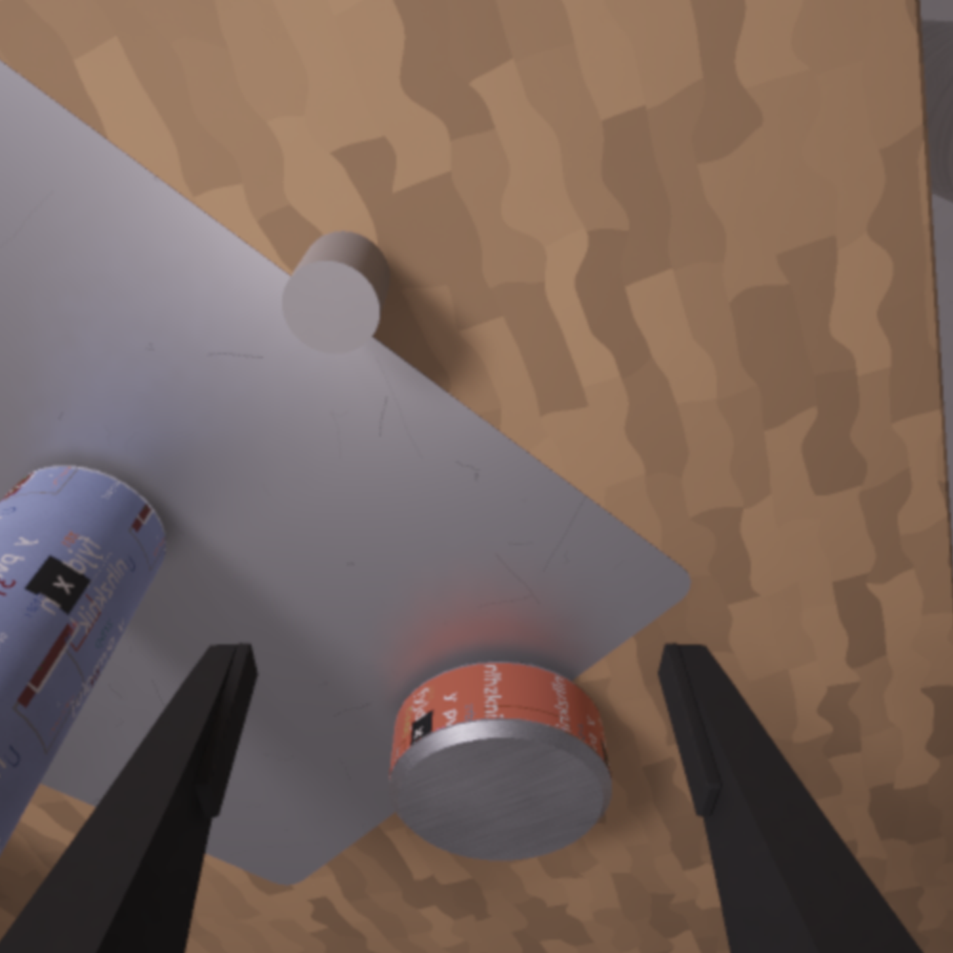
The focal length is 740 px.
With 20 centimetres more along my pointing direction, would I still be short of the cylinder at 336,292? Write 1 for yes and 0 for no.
0

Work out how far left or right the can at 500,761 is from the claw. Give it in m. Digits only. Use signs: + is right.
+0.015

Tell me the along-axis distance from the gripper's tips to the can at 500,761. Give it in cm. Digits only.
7.5

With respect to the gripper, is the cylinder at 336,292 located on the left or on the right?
left

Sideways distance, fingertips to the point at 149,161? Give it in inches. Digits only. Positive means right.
-3.2

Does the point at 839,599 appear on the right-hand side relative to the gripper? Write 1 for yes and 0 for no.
1

